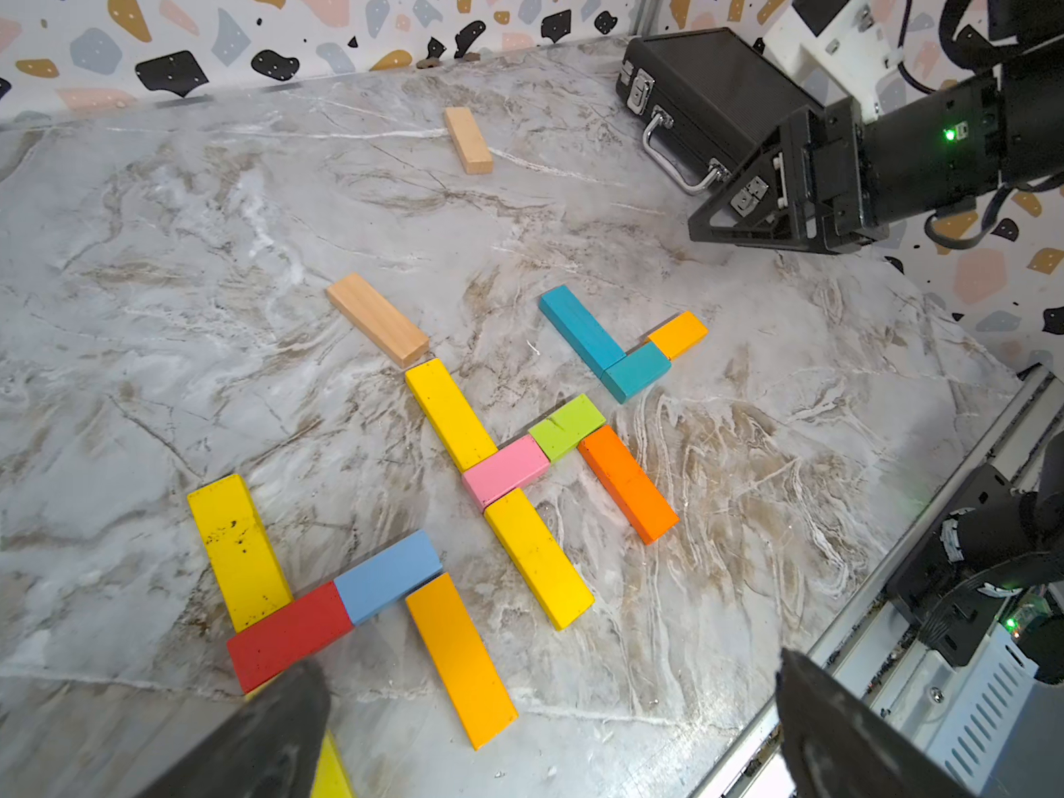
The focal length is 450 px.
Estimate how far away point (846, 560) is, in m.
0.374
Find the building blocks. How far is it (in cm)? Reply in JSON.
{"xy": [505, 469], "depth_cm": 33.0}
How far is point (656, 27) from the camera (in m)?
0.737
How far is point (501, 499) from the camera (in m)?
0.319
